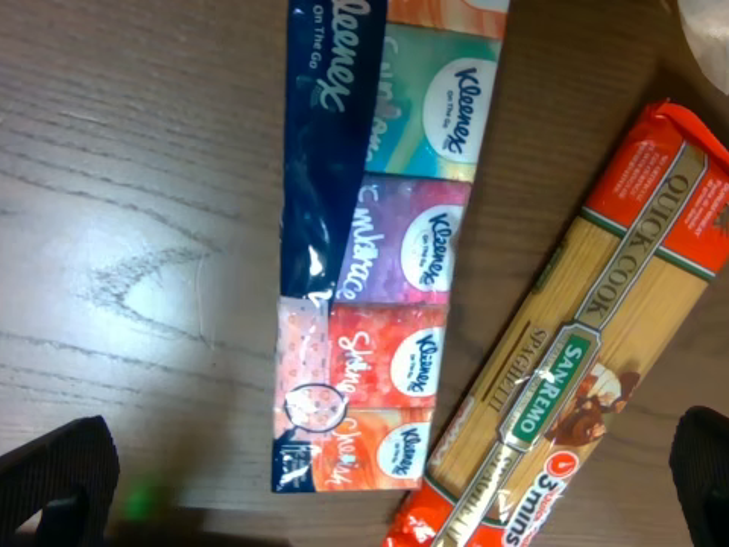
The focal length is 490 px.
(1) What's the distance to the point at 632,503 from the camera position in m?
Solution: About 0.353 meters
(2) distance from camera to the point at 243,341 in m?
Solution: About 0.262 meters
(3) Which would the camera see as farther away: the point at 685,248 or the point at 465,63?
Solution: The point at 685,248
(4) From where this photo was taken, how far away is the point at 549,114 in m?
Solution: About 0.231 meters
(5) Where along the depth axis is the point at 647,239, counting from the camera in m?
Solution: About 0.228 meters
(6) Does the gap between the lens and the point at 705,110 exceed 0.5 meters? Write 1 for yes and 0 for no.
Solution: 0
